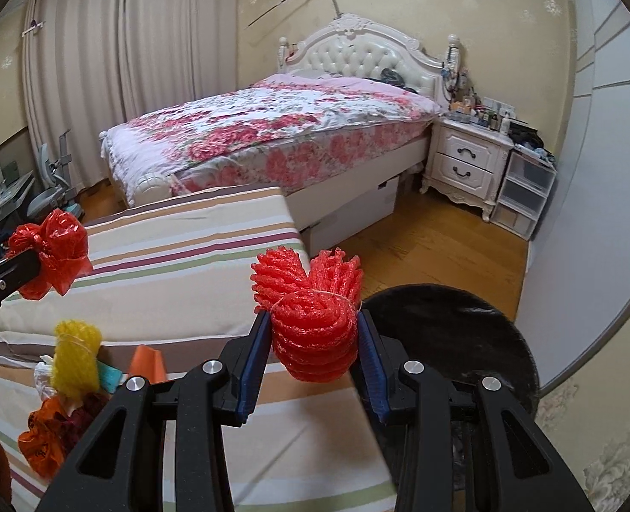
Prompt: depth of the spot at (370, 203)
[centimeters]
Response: 130.3cm.

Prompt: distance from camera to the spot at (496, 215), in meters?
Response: 1.424m.

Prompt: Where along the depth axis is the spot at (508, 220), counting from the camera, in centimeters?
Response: 137.1cm.

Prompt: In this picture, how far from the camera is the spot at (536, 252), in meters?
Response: 1.043m.

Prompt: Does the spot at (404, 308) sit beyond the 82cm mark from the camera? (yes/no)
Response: No.

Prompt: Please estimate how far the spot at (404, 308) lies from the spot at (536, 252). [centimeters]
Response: 127.6cm.

